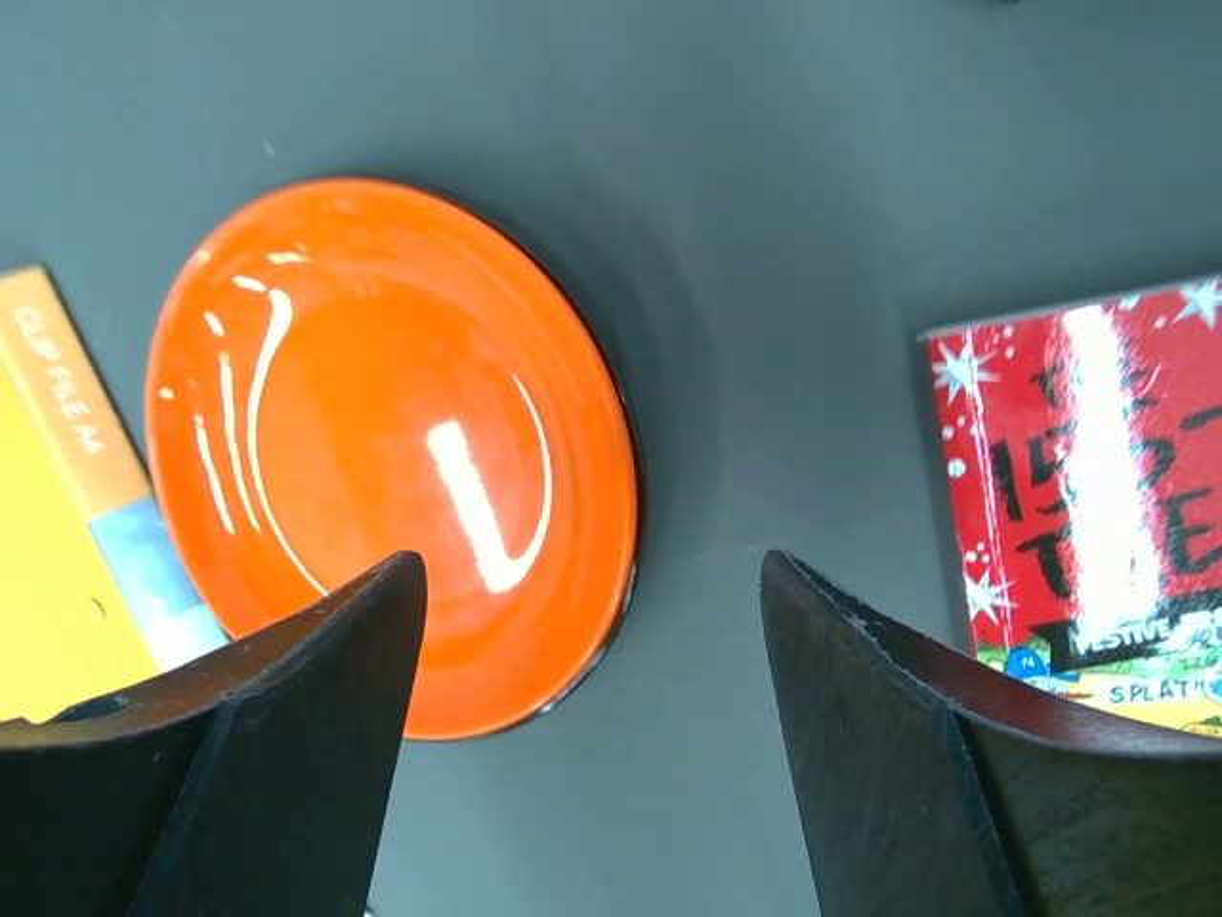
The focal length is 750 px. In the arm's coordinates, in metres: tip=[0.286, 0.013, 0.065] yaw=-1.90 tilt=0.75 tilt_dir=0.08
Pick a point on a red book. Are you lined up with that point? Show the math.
Red book: at (1079, 411)
Spot straight below the gripper: (635, 528)
Gap right in the image ~ 0.089 m
Gap up in the image ~ 0.031 m
Image right, in the arm's axes = (cos(yaw), sin(yaw)) = (cos(-1.90), sin(-1.90)) = (-0.323, -0.946)
Image up, in the arm's axes = (-sin(yaw), cos(yaw)) = (0.946, -0.323)
Move = gap right * image right + gap up * image up = 0.089 * (-0.323, -0.946) + 0.031 * (0.946, -0.323) = (0.001, -0.094) m
Target = tip + move = (0.286, 0.013) + (0.001, -0.094) = (0.287, -0.081) m
Length of the move = sqrt(0.001**2 + (-0.094)**2) = 0.094 m
Lined up (within 0.02 m)? 0.094 >= 0.02, so no
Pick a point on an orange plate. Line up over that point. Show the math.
Orange plate: at (375, 381)
Spot straight below the gripper: (635, 528)
Gap right in the image ~ -0.078 m
Gap up in the image ~ 0.030 m
Image right, in the arm's axes = (cos(yaw), sin(yaw)) = (cos(-1.90), sin(-1.90)) = (-0.323, -0.946)
Image up, in the arm's axes = (-sin(yaw), cos(yaw)) = (0.946, -0.323)
Move = gap right * image right + gap up * image up = -0.078 * (-0.323, -0.946) + 0.030 * (0.946, -0.323) = (0.054, 0.064) m
Target = tip + move = (0.286, 0.013) + (0.054, 0.064) = (0.340, 0.077) m
Length of the move = sqrt(0.054**2 + 0.064**2) = 0.084 m
Lined up already (within 0.02 m)? 0.084 >= 0.02, so no
